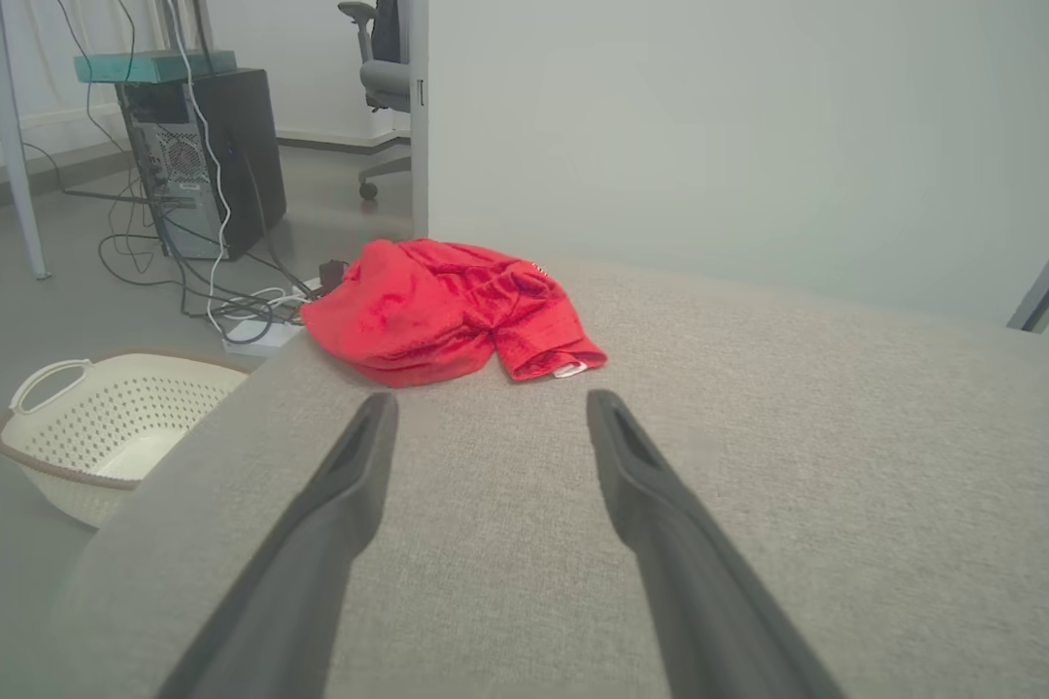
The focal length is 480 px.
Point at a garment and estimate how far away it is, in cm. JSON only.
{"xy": [447, 310], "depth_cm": 30.4}
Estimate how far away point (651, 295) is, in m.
0.439
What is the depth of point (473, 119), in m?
0.699
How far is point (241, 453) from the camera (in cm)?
26.7
